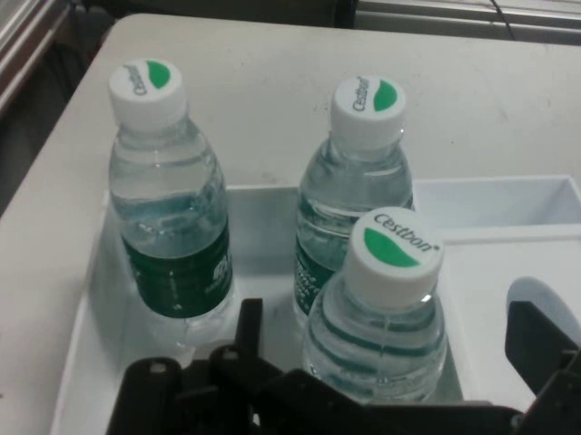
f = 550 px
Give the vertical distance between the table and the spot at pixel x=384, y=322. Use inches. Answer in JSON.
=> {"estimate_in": 6.2}
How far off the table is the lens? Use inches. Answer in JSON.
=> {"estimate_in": 13.2}
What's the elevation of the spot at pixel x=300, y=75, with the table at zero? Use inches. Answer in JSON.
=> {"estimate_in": 0.0}
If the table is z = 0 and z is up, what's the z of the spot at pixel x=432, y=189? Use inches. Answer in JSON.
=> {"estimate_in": 2.9}
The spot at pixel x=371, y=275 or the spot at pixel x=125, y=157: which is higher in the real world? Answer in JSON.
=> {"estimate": "spot at pixel x=371, y=275"}
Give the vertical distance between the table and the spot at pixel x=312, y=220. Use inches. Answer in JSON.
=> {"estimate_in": 4.8}
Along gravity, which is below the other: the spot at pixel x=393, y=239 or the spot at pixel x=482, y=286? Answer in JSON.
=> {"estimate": "spot at pixel x=482, y=286"}
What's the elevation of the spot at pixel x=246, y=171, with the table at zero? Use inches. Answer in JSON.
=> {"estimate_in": 0.0}
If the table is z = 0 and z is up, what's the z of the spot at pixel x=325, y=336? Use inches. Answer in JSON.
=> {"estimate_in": 5.5}
